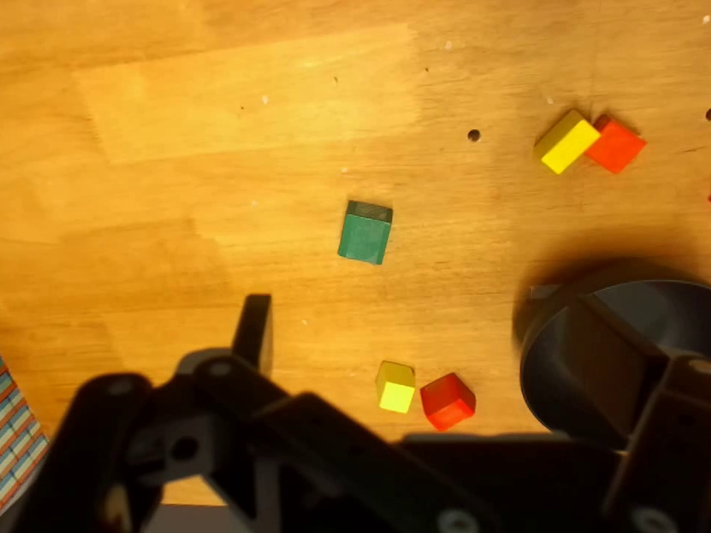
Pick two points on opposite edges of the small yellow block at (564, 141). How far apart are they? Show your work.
True size ≈ 2.7 cm
Edges: (551, 128), (579, 155)
Size in the image = √((579 − 551)² + (155 − 128)²) = 39 px
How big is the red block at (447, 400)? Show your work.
True size ≈ 4.7 cm
Edges: (425, 413), (468, 389)
Size in the image = √((468 − 425)² + (413 − 389)²) = 49 px
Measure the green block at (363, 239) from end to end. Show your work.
True size ≈ 4.6 cm
Edges: (359, 260), (371, 204)
Size in the image = √((371 − 359)² + (260 − 204)²) = 57 px
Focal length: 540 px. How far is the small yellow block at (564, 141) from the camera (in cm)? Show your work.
Depth = focal length × true size ÷ size in the image = 540 × 2.7 ÷ 39 = 37.4 cm
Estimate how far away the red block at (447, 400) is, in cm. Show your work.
Depth = focal length × true size ÷ size in the image = 540 × 4.7 ÷ 49 = 51.8 cm
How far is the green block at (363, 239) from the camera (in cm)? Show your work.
Depth = focal length × true size ÷ size in the image = 540 × 4.6 ÷ 57 = 43.6 cm
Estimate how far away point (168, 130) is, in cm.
44.3
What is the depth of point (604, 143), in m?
0.380
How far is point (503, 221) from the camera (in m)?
0.439
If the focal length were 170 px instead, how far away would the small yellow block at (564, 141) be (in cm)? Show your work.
Depth = focal length × true size ÷ size in the image = 170 × 2.7 ÷ 39 = 11.8 cm
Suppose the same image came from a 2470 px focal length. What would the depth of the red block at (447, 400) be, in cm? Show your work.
Depth = focal length × true size ÷ size in the image = 2470 × 4.7 ÷ 49 = 236.9 cm
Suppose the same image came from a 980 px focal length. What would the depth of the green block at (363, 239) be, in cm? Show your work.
Depth = focal length × true size ÷ size in the image = 980 × 4.6 ÷ 57 = 79.1 cm
